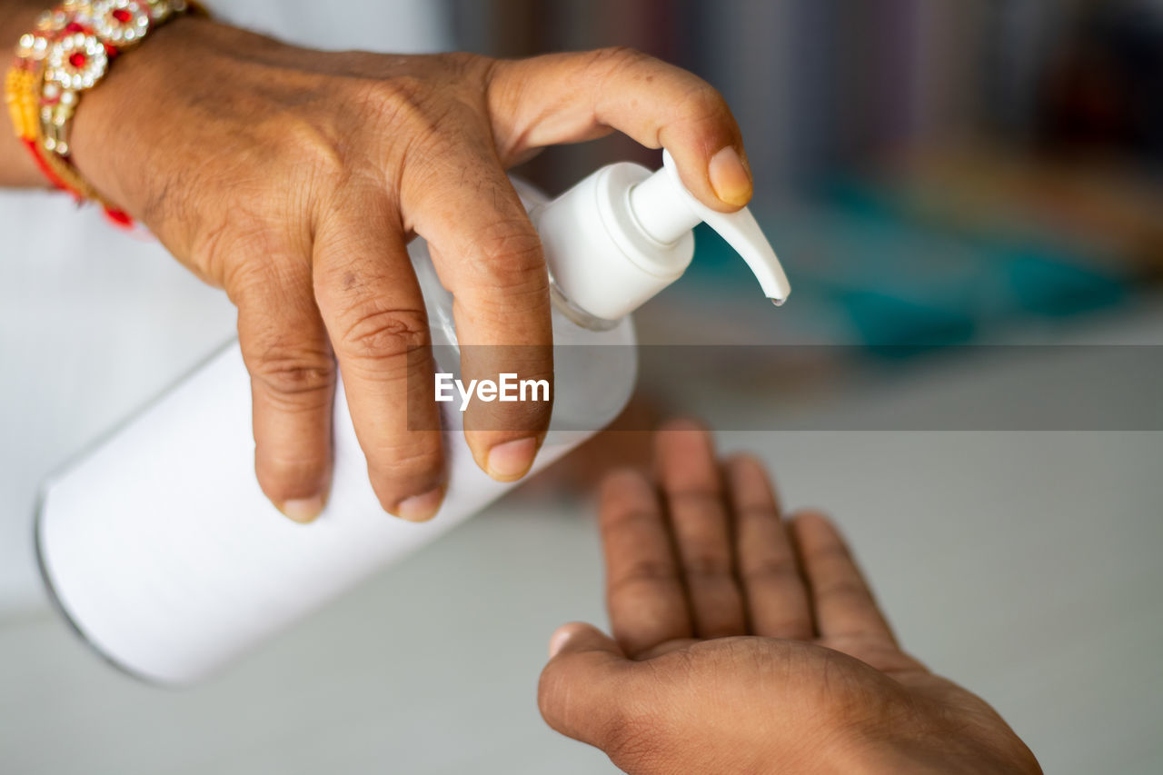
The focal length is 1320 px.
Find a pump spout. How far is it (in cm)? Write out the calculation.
Position in the image: (688, 212)
Edges: (639, 184), (791, 289)
Apparent size = sqrt((791 - 639)^2 + (289 - 184)^2) = 185 px
True size ≈ 4.2 cm
Depth = focal length * true size / apparent size = 1320 * 4.2 / 185 = 30.0 cm
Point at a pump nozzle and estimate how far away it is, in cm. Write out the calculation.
Position in the image: (640, 240)
Edges: (542, 235), (770, 244)
Apparent size = sqrt((770 - 542)^2 + (244 - 235)^2) = 228 px
True size ≈ 5.3 cm
Depth = focal length * true size / apparent size = 1320 * 5.3 / 228 = 30.7 cm
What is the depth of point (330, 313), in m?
0.30
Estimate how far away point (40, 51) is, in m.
0.36
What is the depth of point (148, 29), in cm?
36.3
